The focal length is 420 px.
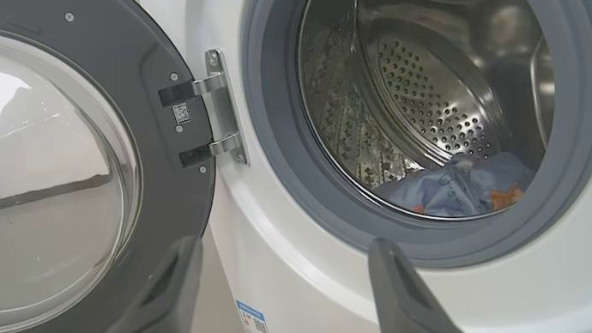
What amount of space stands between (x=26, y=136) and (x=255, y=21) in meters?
0.236

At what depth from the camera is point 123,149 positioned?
1.384 ft

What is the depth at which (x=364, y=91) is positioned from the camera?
0.700 meters

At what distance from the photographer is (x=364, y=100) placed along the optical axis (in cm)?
70.0

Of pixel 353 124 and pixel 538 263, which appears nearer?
pixel 538 263

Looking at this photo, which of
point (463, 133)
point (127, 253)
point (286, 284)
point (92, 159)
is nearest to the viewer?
point (92, 159)

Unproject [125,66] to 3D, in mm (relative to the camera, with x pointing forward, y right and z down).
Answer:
(407, -170, -99)

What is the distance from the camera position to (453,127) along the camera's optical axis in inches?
25.94

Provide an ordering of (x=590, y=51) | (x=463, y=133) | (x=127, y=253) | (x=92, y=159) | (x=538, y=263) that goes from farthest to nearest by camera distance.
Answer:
(x=463, y=133) > (x=127, y=253) > (x=92, y=159) > (x=538, y=263) > (x=590, y=51)

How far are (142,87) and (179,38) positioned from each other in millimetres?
76

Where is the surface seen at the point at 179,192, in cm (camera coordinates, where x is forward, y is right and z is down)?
(47.0, -13.4, 3.0)

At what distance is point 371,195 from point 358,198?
0.030 m

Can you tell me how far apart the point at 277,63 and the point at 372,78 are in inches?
11.30

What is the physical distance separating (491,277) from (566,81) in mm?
181

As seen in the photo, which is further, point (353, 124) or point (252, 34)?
point (353, 124)

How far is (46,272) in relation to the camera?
41.6 centimetres

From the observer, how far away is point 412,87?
0.668 m

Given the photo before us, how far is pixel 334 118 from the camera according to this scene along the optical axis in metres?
0.657

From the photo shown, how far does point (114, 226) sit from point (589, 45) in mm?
436

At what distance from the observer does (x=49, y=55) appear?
37.0cm

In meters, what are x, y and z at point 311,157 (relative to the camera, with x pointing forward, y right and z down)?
(0.499, 0.017, -0.011)

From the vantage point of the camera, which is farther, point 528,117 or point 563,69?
point 528,117

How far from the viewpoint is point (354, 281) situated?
480 millimetres
